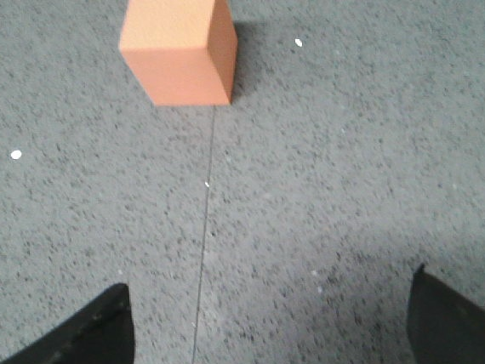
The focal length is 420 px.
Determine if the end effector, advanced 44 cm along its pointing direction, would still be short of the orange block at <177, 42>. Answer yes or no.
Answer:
no
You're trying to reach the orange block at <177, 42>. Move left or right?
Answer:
left
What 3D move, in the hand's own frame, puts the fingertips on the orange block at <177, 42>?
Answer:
5.8 cm to the left, then 6.7 cm up, then 18.5 cm forward
